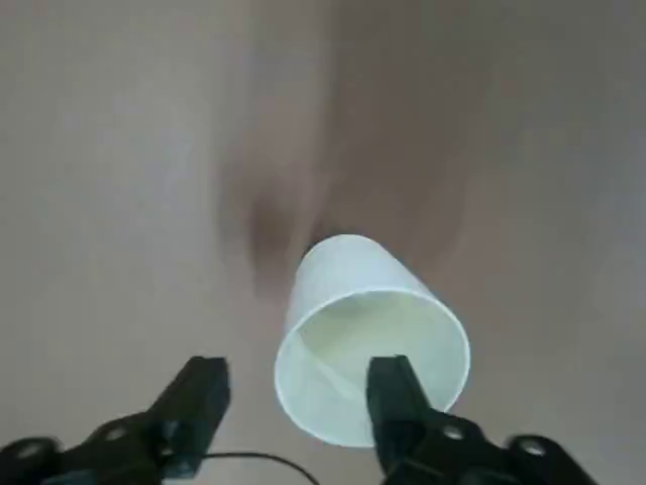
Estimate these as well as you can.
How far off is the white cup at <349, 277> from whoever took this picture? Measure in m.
0.160 m
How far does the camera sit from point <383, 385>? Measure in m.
0.117 m
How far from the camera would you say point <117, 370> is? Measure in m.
0.237 m
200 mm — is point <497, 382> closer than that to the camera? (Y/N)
N
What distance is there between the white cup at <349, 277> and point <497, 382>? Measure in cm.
17.4 cm
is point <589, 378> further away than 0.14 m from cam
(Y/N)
Y
